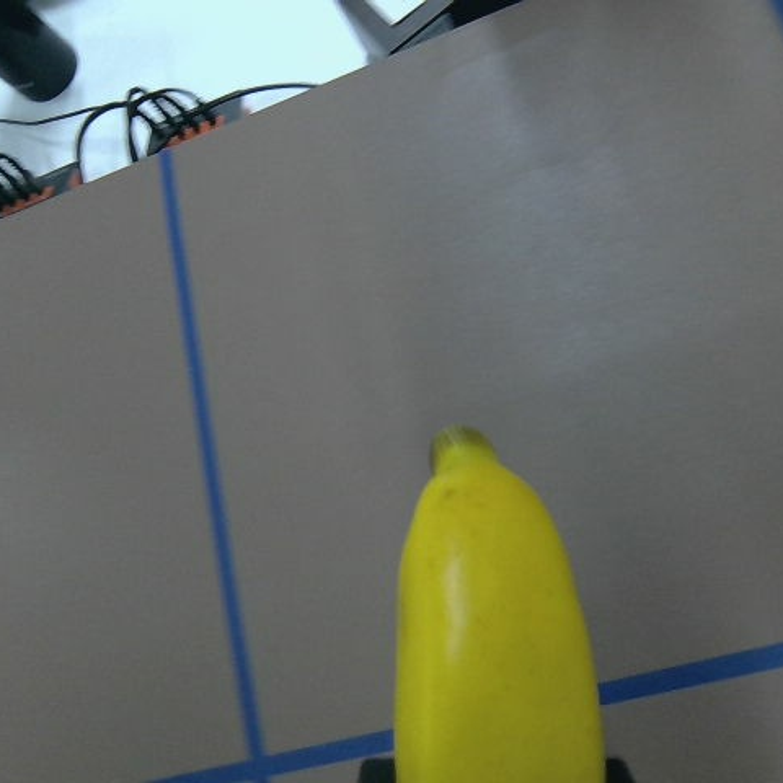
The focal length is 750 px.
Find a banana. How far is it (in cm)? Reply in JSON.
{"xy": [498, 681], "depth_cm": 11.6}
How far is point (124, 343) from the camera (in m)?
0.489
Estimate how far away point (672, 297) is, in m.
0.398
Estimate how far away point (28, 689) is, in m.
0.443
